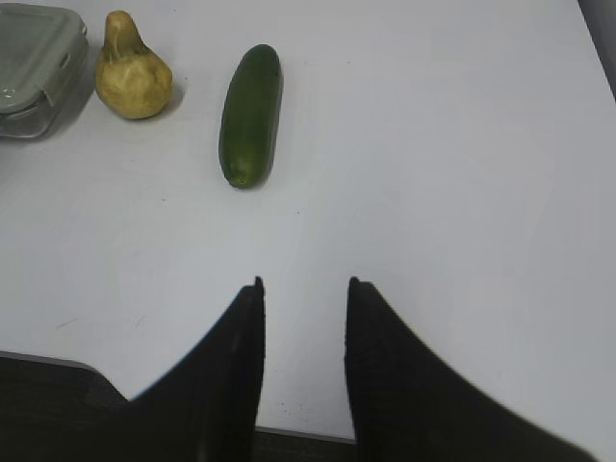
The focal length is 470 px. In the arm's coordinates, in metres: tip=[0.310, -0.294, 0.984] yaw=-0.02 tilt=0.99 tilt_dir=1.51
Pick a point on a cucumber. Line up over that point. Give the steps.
Cucumber: at (251, 115)
Going straight down, the gripper lands at: (280, 435)
Error right in the picture ≈ -0.030 m
Error up in the picture ≈ 0.253 m
Picture right, in the arm's axes = (cos(yaw), sin(yaw)) = (cos(-0.02), sin(-0.02)) = (1.000, -0.020)
Picture up, in the arm's axes = (-sin(yaw), cos(yaw)) = (0.020, 1.000)
Move = error right · picture right + error up · picture up = -0.030 · (1.000, -0.020) + 0.253 · (0.020, 1.000) = (-0.025, 0.254) m
Target = tip + move = (0.310, -0.294) + (-0.025, 0.254) = (0.285, -0.040) m
Distance to move = √((-0.025)² + 0.254²) = 0.255 m
Lined up before moving (within 0.02 m)? 0.255 ≥ 0.02, so no
